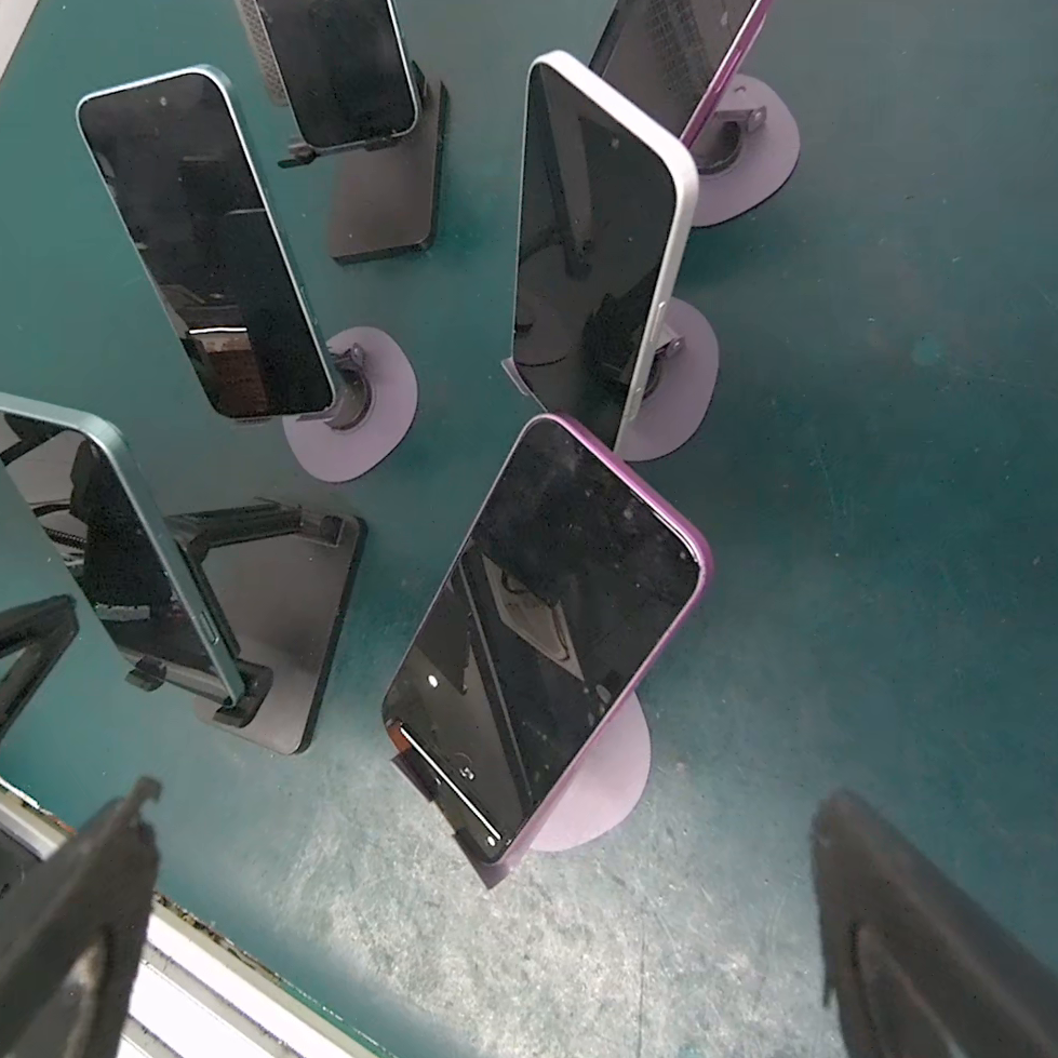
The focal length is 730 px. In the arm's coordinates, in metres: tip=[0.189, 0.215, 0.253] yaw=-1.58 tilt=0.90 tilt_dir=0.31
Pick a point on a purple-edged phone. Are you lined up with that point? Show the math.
Purple-edged phone: pixel (541, 627)
Where the gripper would land if it went straight down: (688, 758)
Gap right in the picture ≈ -0.028 m
Gap up in the picture ≈ 0.040 m
Picture right, in the arm's axes = (cos(yaw), sin(yaw)) = (cos(-1.58), sin(-1.58)) = (-0.009, -1.000)
Picture up, in the arm's axes = (-sin(yaw), cos(yaw)) = (1.000, -0.009)
Move = gap right × picture right + gap up × picture up = -0.028 × (-0.009, -1.000) + 0.040 × (1.000, -0.009) = (0.040, 0.028) m
New position = tip + move = (0.189, 0.215) + (0.040, 0.028) = (0.229, 0.243) m
Length of the move = √(0.040² + 0.028²) = 0.049 m
Lined up (within 0.02 m)? 0.049 ≥ 0.02, so no
